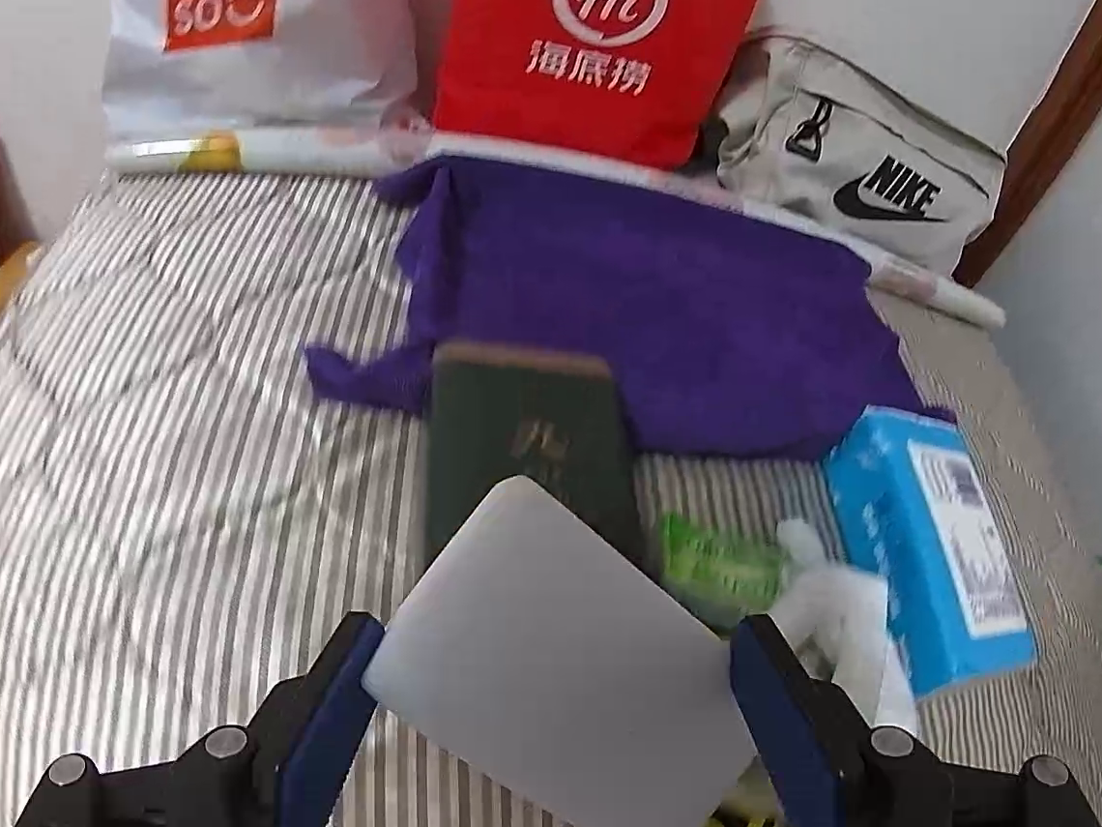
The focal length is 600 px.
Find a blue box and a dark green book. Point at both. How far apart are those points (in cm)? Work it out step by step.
Blue box: at (908, 492), depth ≈ 27.0 cm
Dark green book: at (510, 410), depth ≈ 22.3 cm
Difference in the image plane ≈ 20.2 cm
Depth difference = 27.0 - 22.3 = 4.7 cm
Straight-line distance = √(difference in the image plane² + depth difference²) = √(20.2² + 4.7²) = 20.7 cm
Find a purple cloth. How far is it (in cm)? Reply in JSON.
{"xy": [741, 336], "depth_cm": 38.5}
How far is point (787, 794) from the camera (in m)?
0.075
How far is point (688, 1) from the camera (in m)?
0.342
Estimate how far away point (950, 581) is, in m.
0.243
